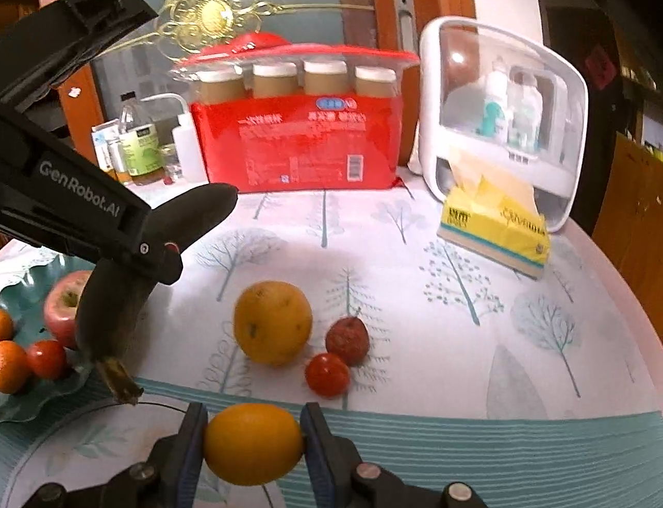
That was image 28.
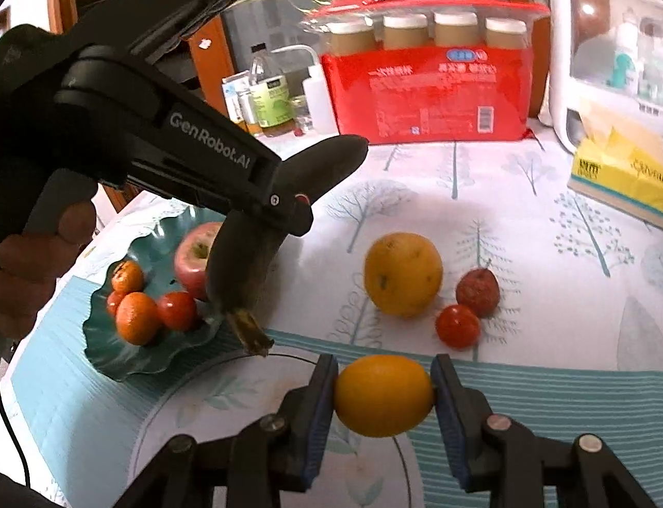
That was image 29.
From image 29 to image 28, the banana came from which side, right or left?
Right
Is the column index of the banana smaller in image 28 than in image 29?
Yes
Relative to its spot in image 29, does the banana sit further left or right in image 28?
Left
